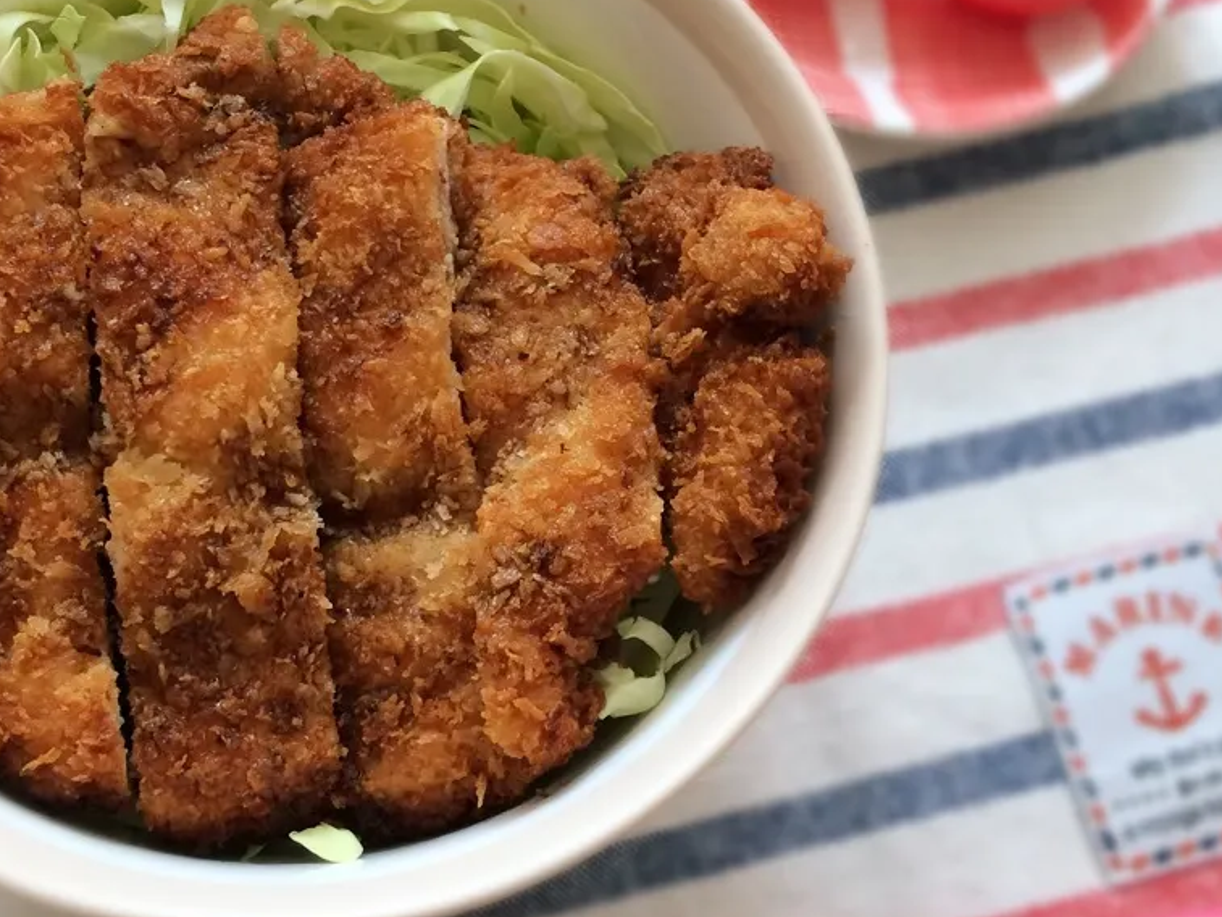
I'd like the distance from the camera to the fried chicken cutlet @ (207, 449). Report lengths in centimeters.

31.0 centimeters

